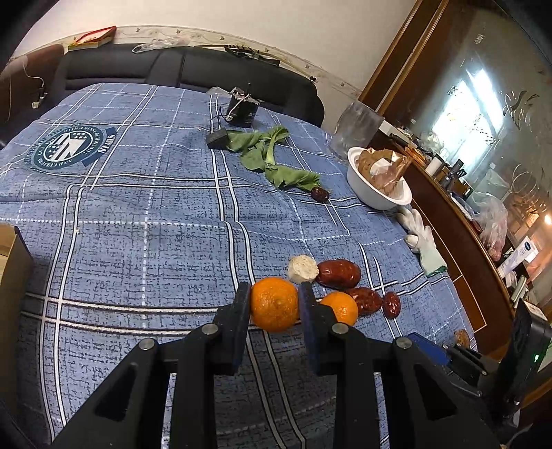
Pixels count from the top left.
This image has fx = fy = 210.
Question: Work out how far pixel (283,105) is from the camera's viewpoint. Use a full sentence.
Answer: The scene depth at pixel (283,105) is 109.3 centimeters.

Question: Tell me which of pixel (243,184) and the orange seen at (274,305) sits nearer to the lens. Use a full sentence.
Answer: Of pixel (243,184) and the orange seen at (274,305), the camera is closer to the orange seen at (274,305).

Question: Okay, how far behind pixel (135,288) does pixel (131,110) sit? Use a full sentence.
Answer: Along the optical axis, pixel (131,110) is offset behind pixel (135,288) by 15.2 centimeters.

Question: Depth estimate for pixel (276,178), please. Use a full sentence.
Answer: The distance from the camera to pixel (276,178) is 27.0 centimeters.

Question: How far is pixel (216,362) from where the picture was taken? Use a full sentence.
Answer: Pixel (216,362) sits 6.4 centimeters from the camera.

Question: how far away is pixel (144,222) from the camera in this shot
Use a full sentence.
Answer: Pixel (144,222) sits 14.5 centimeters from the camera.

